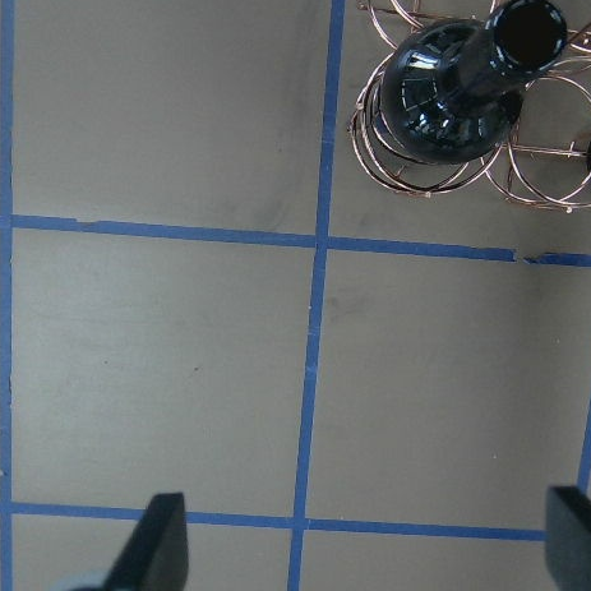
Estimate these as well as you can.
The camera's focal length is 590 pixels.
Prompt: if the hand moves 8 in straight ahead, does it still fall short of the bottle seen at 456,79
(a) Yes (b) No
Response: b

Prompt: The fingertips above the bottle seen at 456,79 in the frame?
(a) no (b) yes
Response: a

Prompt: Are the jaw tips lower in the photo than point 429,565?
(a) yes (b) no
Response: b

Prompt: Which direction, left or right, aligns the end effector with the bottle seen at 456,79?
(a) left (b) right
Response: b

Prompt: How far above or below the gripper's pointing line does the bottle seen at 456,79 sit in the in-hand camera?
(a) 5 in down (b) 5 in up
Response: b

